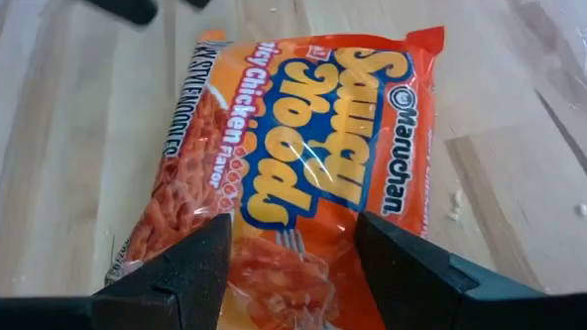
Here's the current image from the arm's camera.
[INFO] in-plane offset from the gripper axis to the orange packet at (293, 187) (millimeters; count left and up as positive): [3, 12]
[INFO] the orange packet at (293, 187) offset from the gripper tips along pointing direction (millimeters): 10
